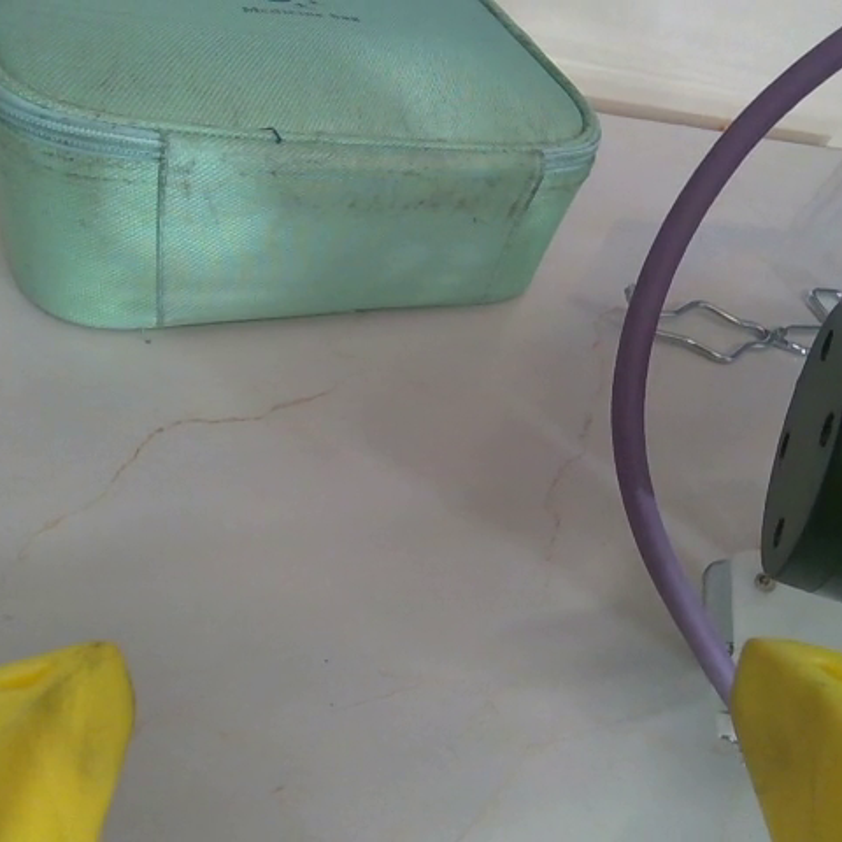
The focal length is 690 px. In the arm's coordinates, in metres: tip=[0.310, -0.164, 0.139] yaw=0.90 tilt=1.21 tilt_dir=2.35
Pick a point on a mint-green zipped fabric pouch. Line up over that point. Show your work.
Mint-green zipped fabric pouch: at (279, 158)
Spot straight below the gripper: below the image
Offset right in the image ≈ -0.042 m
Offset up in the image ≈ 0.193 m
Image right, in the arm's axes = (cos(yaw), sin(yaw)) = (cos(0.90), sin(0.90)) = (0.622, 0.783)
Image up, in the arm's axes = (-sin(yaw), cos(yaw)) = (-0.783, 0.622)
Move = offset right * image right + offset up * image up = -0.042 * (0.622, 0.783) + 0.193 * (-0.783, 0.622) = (-0.177, 0.087) m
New position = tip + move = (0.310, -0.164) + (-0.177, 0.087) = (0.133, -0.077) m
Length of the move = sqrt((-0.177)^2 + 0.087^2) = 0.197 m
Lined up before moving (within 0.02 m)? 0.197 >= 0.02, so no
